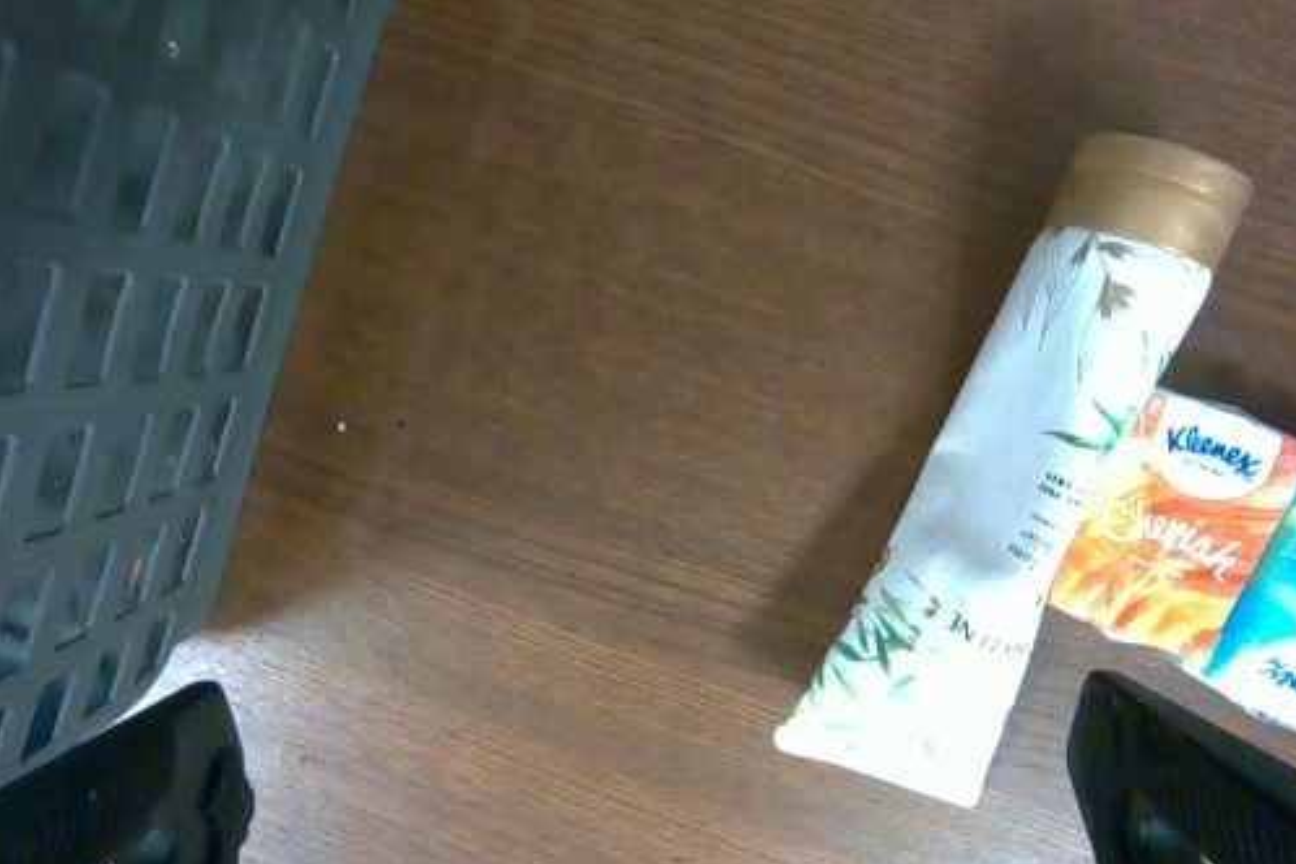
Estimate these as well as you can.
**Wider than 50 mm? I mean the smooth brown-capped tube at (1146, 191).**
No.

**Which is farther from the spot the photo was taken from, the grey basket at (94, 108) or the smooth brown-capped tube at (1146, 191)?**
The smooth brown-capped tube.

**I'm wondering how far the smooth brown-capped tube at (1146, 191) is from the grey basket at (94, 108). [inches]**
10.0 in.

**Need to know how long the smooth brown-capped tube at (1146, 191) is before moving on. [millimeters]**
48 mm.

